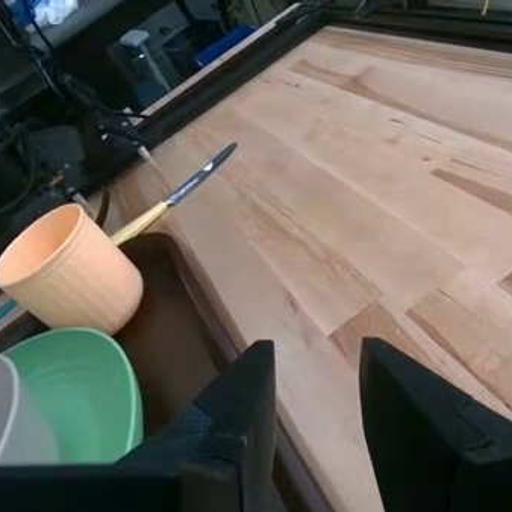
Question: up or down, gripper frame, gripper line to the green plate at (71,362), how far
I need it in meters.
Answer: A correction of 0.137 m down.

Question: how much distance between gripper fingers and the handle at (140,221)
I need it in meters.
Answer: My estimate: 0.440 m.

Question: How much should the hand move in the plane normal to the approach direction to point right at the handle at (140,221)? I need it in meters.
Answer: Move the gripper 0.147 m left and 0.074 m down.

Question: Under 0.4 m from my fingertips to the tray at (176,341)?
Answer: yes

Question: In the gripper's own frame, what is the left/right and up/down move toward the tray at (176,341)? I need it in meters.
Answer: In the gripper's own frame, pointing the fingers straight at the tray at (176,341) calls for a shift of 0.079 m left and 0.118 m down.

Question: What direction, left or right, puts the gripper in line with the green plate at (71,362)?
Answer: I'd say left.

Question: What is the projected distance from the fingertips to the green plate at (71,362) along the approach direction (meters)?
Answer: I'd say 0.227 m.

